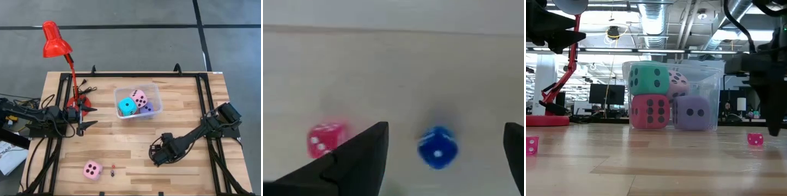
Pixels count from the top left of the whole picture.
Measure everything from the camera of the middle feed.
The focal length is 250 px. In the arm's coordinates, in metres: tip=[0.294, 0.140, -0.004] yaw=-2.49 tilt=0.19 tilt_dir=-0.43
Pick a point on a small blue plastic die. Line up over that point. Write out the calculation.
Small blue plastic die: pixel (438, 147)
Where the gripper would land: (447, 124)
Offset right in the image ≈ -0.003 m
Offset up in the image ≈ -0.008 m
Image right, in the arm's axes = (cos(yaw), sin(yaw)) = (cos(-2.49), sin(-2.49)) = (-0.795, -0.606)
Image up, in the arm's axes = (-sin(yaw), cos(yaw)) = (0.606, -0.795)
Move = offset right × image right + offset up × image up = -0.003 × (-0.795, -0.606) + (-0.008) × (0.606, -0.795) = (-0.002, 0.008) m
New position = tip + move = (0.294, 0.140) + (-0.002, 0.008) = (0.292, 0.148) m
Distance to move = √((-0.002)² + 0.008²) = 0.008 m
Already lined up (within 0.02 m)? 0.008 < 0.02, so yes
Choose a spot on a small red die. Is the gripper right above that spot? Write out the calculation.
Small red die: pixel (325, 138)
Where the gripper would land: (447, 124)
Offset right in the image ≈ -0.054 m
Offset up in the image ≈ -0.004 m
Image right, in the arm's axes = (cos(yaw), sin(yaw)) = (cos(-2.49), sin(-2.49)) = (-0.795, -0.606)
Image up, in the arm's axes = (-sin(yaw), cos(yaw)) = (0.606, -0.795)
Move = offset right × image right + offset up × image up = -0.054 × (-0.795, -0.606) + (-0.004) × (0.606, -0.795) = (0.041, 0.036) m
New position = tip + move = (0.294, 0.140) + (0.041, 0.036) = (0.335, 0.176) m
Distance to move = √(0.041² + 0.036²) = 0.055 m
Lined up (within 0.02 m)? 0.055 ≥ 0.02, so no
